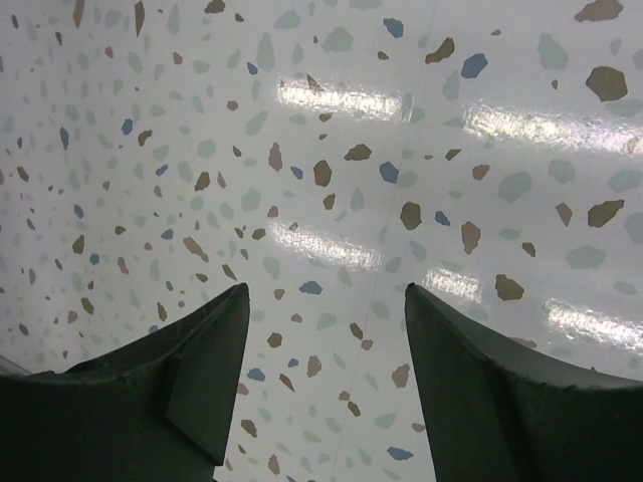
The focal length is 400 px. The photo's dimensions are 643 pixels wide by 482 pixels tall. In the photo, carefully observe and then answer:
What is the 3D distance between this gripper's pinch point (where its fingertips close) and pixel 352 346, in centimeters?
16.7

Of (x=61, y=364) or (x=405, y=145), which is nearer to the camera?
(x=405, y=145)

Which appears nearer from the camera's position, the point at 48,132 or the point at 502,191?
the point at 502,191

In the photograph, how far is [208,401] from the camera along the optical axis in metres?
0.100

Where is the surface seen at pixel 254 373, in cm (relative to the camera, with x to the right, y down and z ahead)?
(-6.6, 11.1, 34.8)

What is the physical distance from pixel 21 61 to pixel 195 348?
0.462m

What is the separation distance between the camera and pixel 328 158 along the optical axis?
28.3cm

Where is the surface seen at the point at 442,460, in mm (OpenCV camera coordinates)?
(30, 56, 103)

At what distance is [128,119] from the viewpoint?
1.153ft

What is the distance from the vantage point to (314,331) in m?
0.315

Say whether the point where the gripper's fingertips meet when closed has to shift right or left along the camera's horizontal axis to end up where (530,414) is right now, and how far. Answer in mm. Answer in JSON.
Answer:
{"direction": "right", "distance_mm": 31}

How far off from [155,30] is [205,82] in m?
0.067

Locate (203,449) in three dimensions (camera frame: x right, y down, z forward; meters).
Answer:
(-0.031, 0.050, 0.097)

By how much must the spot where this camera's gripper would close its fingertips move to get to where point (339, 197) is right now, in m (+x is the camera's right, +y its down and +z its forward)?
(0.008, -0.054, 0.136)

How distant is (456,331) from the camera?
0.319 feet

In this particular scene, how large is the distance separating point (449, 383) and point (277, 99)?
249 mm

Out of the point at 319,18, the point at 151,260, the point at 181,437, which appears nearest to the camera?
the point at 181,437

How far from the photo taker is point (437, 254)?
0.265 meters

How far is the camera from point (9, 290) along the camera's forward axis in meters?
0.480

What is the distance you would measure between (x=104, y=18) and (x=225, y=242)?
0.224 meters

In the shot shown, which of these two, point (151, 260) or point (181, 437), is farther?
point (151, 260)

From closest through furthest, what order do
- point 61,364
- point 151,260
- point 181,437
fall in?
1. point 181,437
2. point 151,260
3. point 61,364

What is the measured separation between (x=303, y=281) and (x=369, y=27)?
18.4 cm

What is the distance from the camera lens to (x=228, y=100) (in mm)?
307

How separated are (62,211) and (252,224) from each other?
0.782ft

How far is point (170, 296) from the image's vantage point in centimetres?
37.1

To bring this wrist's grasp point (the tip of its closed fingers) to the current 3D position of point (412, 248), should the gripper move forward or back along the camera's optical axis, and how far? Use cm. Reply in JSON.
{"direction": "forward", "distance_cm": 12.2}
